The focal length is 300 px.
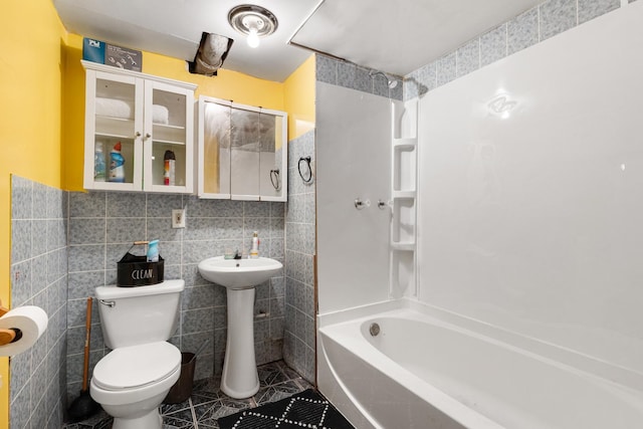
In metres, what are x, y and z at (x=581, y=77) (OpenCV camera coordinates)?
(1.18, -0.62, 1.37)

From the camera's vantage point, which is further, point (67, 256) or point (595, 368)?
point (67, 256)

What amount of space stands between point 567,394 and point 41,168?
261cm

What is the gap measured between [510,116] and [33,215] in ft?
7.64

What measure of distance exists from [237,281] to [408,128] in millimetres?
1650

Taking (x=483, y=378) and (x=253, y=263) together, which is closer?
(x=483, y=378)

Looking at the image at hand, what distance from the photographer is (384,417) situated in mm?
1434

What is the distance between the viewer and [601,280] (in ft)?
4.34

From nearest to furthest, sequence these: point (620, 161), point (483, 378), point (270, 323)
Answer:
point (620, 161), point (483, 378), point (270, 323)

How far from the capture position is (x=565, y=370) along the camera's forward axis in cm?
138

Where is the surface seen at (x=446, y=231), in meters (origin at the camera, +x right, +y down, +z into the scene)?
(0.83, 0.11, 2.00)

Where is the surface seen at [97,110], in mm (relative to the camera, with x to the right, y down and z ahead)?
(-1274, -595, 1718)

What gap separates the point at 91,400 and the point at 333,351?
4.61 ft

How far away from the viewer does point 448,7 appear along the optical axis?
160 cm

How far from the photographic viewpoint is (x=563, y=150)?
1.44 meters

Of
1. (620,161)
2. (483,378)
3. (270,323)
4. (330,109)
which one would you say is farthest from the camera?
(270,323)

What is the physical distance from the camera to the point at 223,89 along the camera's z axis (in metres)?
2.22

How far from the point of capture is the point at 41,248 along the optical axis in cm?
134

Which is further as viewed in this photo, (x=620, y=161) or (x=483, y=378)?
(x=483, y=378)

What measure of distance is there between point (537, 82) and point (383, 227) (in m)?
1.23

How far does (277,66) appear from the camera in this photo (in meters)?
2.20

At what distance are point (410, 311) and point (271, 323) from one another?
1071 mm

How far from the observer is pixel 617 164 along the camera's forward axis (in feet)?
4.17
